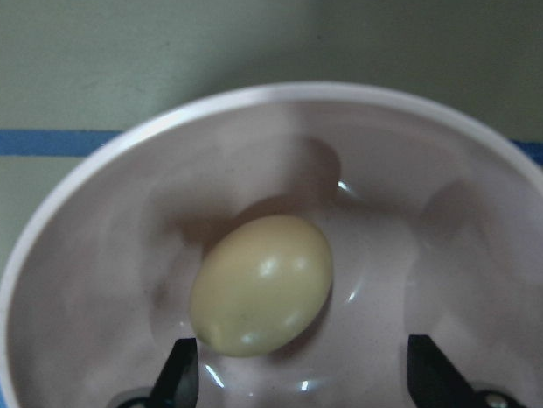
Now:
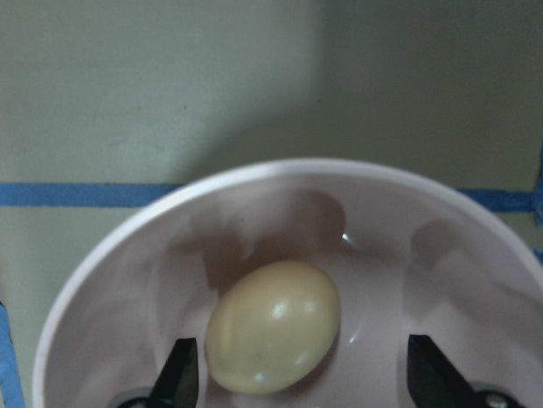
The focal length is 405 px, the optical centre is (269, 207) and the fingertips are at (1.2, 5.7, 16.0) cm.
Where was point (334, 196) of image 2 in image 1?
[334, 141]
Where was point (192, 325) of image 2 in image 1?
[179, 283]
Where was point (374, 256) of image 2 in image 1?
[377, 210]
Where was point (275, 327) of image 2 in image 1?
[263, 286]
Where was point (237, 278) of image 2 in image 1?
[225, 235]
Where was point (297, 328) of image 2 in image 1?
[287, 287]
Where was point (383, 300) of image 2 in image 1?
[384, 258]
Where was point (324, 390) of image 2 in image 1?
[317, 350]
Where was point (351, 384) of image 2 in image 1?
[347, 344]
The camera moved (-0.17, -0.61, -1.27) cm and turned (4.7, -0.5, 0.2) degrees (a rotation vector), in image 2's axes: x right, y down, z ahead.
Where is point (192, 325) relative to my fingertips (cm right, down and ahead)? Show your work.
Same point in image 1: (179, 283)
Lens distortion: small
With the camera's turn undone = (179, 283) rotated by (-4.7, 0.5, -0.2) degrees = (181, 318)
Parallax in x = 181 - 192 = -11 px
Pixels from centre = 181 - 269 = -88 px
Depth = (focal length × move right - pixels from centre × move ahead) / parallax = (405 × (-0.17) - (-88) × (-1.27)) / (-11) = (-68.85 - 111.76) / (-11) = -180.61 / (-11) = 16.4 cm
Right of the camera = (x - centre x) × depth / focal length = (192 - 269) × 16.4 / 405 = -3.1 cm
Down from the camera = (y - centre y) × depth / focal length = (325 - 207) × 16.4 / 405 = 4.8 cm
Offset = (right, down, depth) - fingertips = (-3.1, 4.8, 16.4) - (1.2, 5.7, 16.0) = (-4.3, -0.9, 0.4) cm
Between the fingers? maybe
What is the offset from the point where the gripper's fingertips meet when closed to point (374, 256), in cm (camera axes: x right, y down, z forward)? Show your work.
Same point in image 1: (377, 210)
Lens distortion: small
With the camera's turn undone = (377, 210) rotated by (-4.7, 0.5, -0.2) degrees = (381, 243)
Parallax in y = 243 - 256 = -13 px
Pixels from centre = 243 - 207 = 36 px
Depth = (focal length × move down - pixels from centre × move ahead) / parallax = (405 × (-0.61) - 36 × (-1.27)) / (-13) = (-247.05 - (-45.72)) / (-13) = -201.33 / (-13) = 15.5 cm
Right of the camera = (x - centre x) × depth / focal length = (374 - 269) × 15.5 / 405 = 4.0 cm
Down from the camera = (y - centre y) × depth / focal length = (256 - 207) × 15.5 / 405 = 1.9 cm
Offset = (right, down, depth) - fingertips = (4.0, 1.9, 15.5) - (1.2, 5.7, 16.0) = (2.8, -3.8, -0.5) cm
Between the fingers? no
